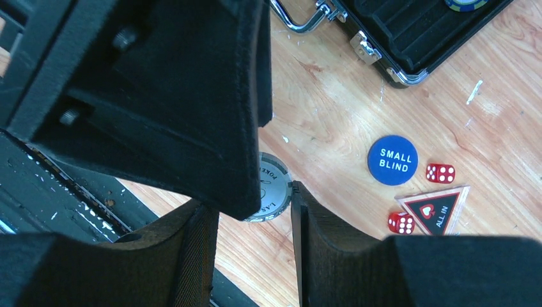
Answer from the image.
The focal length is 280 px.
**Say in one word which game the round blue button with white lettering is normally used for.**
Poker

**How wide should I open the fingers to get around the blue SMALL BLIND button at pixel x=392, y=160? Use centimeters. Tell me briefly.**
4.9 centimeters, roughly.

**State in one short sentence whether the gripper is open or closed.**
The gripper is partly open.

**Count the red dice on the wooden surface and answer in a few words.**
Two red dice

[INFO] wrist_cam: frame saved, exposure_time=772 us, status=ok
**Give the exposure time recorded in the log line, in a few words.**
772 us

